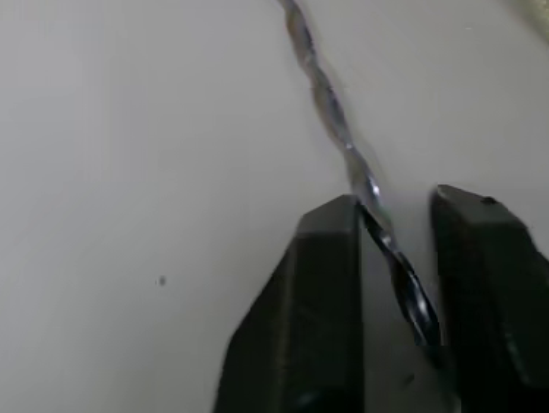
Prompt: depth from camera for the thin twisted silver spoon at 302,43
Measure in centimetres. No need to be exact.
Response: 12 centimetres

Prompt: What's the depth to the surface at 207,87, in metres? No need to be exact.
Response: 0.12 metres

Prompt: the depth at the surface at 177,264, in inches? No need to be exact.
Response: 4 inches

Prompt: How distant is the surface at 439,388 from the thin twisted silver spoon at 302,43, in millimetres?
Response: 76 millimetres

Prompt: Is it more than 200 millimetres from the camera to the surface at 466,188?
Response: no

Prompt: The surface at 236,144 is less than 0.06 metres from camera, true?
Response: no

